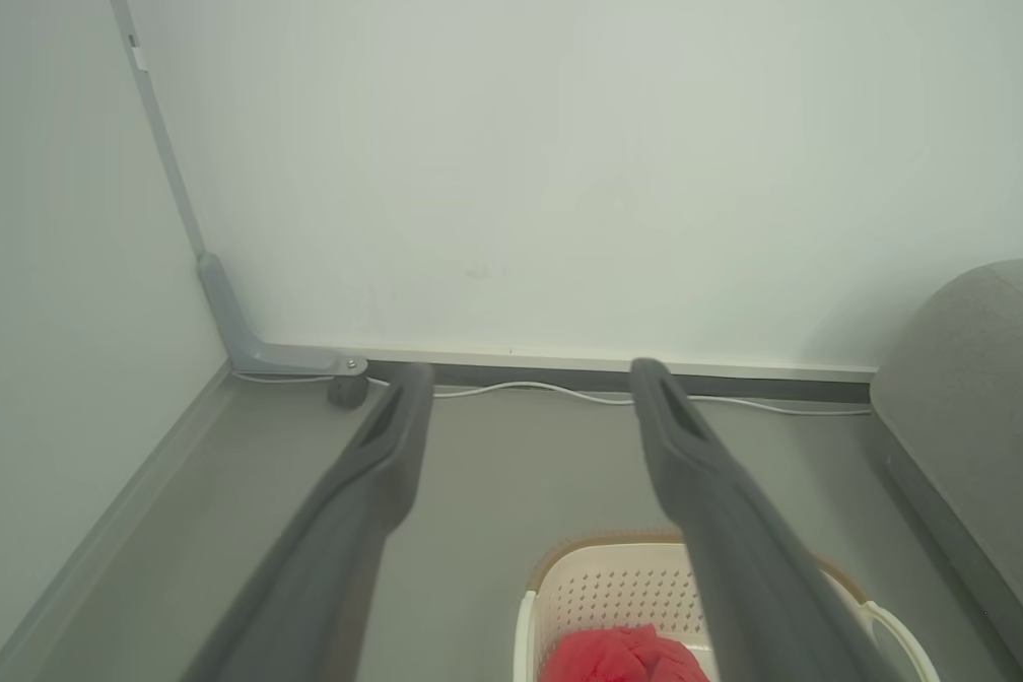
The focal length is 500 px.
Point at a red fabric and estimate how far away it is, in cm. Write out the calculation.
Position in the image: (602, 655)
Edges: (553, 653), (690, 653)
Size in the image = 690 - 553 = 137 px
Actual size ≈ 13.5 cm
Depth = focal length · actual size / size in the image = 500 · 13.5 / 137 = 49.3 cm
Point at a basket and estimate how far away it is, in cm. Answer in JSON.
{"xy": [610, 582], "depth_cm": 47.5}
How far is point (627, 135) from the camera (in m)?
0.633
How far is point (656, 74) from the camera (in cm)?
59.0
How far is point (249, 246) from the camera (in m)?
0.729
